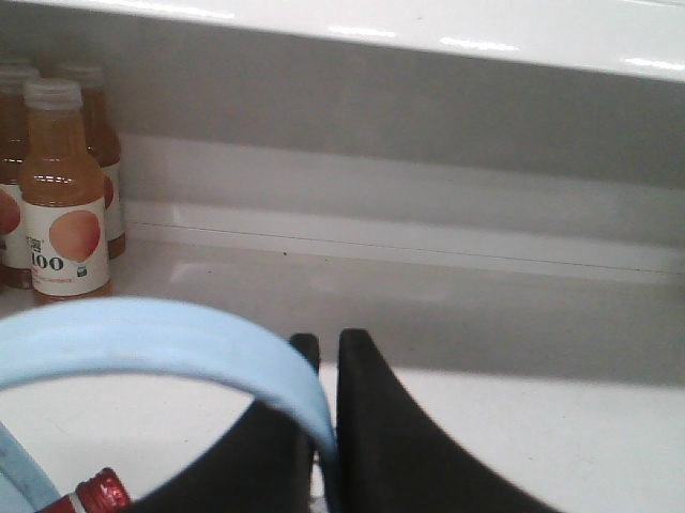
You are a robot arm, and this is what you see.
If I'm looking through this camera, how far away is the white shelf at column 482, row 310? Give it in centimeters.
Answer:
55.4 cm
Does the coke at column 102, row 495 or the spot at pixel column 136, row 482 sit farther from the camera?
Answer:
the spot at pixel column 136, row 482
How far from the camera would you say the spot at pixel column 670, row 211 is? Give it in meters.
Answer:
0.624 m
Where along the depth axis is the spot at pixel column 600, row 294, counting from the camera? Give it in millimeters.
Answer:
615 mm
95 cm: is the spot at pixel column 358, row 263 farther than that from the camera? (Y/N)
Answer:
N
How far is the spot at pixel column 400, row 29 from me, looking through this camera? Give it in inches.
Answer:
7.7 in
